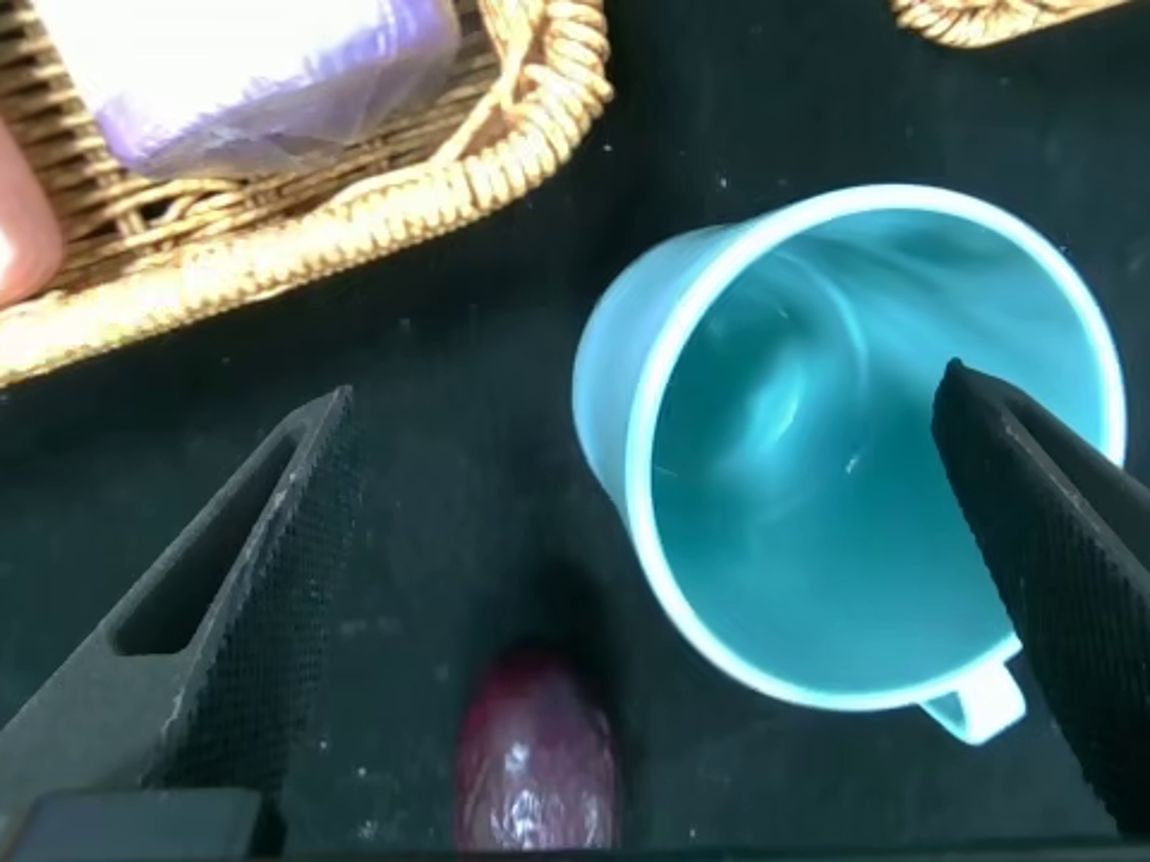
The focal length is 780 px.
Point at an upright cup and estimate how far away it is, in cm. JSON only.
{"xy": [854, 444], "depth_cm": 17.5}
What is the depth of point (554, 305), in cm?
19.5
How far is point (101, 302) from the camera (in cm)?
11.9
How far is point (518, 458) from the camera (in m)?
0.20
